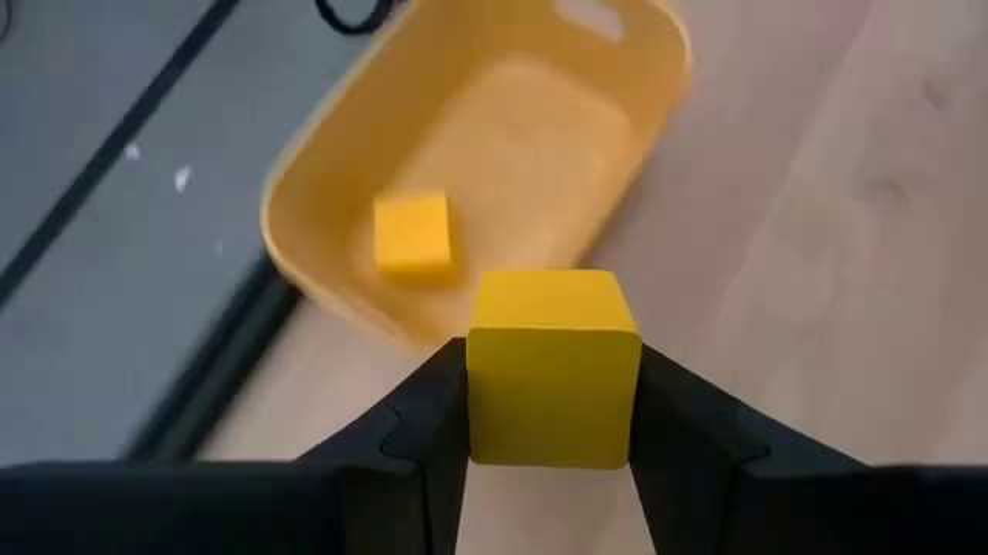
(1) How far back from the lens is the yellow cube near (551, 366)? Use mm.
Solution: Approx. 85 mm
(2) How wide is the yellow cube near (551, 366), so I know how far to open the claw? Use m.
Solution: Approx. 0.030 m
